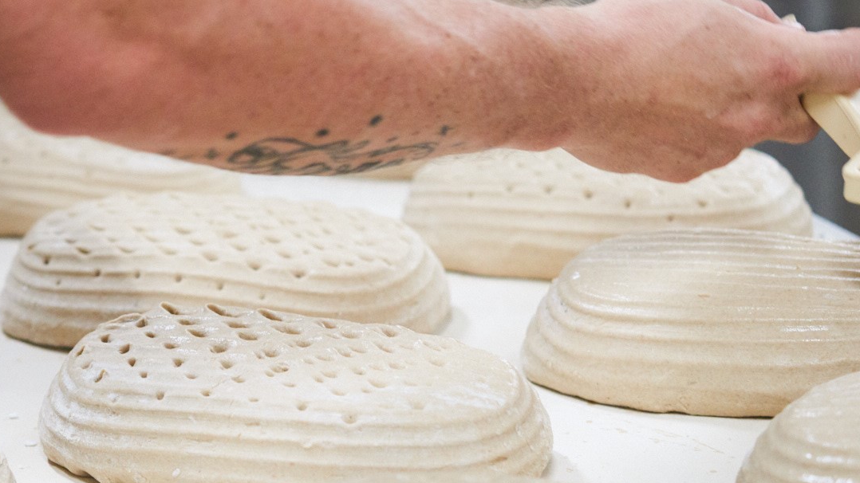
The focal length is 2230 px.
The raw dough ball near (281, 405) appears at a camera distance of 105.5 cm.
